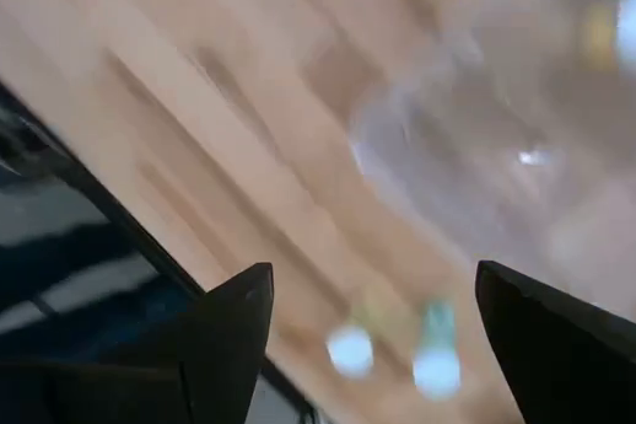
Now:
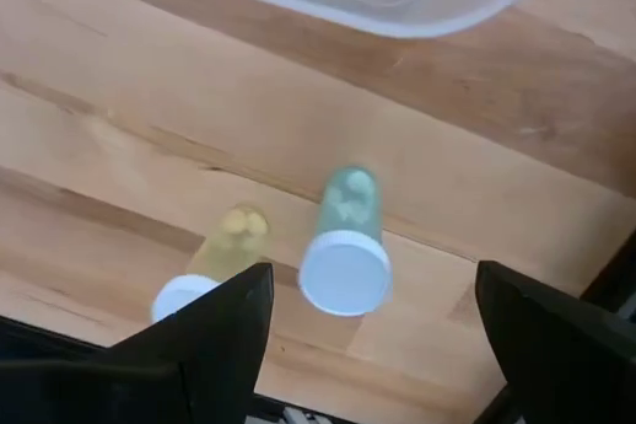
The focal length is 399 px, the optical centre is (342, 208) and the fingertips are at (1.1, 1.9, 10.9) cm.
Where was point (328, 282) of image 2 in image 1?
[428, 365]
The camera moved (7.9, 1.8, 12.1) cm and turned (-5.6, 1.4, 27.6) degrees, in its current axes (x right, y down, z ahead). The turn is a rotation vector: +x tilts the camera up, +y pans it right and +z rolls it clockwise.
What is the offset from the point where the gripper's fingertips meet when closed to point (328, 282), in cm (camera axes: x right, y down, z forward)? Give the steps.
In image 1: (428, 365)
Lens distortion: small
Without the rotation = (428, 365) rotated by (5.6, -1.4, -27.6) degrees = (468, 269)
Disparity in x = 468 - 328 = 140 px
Pixels from centre = 468 - 342 = 126 px
Depth = (focal length * move right - pixels from centre * move ahead) / disparity = (399 * 7.9 - 126 * 12.1) / 140 = (3152.1 - 1524.6) / 140 = 1627.5 / 140 = 11.6 cm
Right of the camera = (x - centre x) * depth / focal length = (328 - 342) * 11.6 / 399 = -0.4 cm
Down from the camera = (y - centre y) * depth / focal length = (282 - 208) * 11.6 / 399 = 2.2 cm
Offset = (right, down, depth) - fingertips = (-0.4, 2.2, 11.6) - (1.1, 1.9, 10.9) = (-1.5, 0.3, 0.7) cm
Between the fingers? maybe
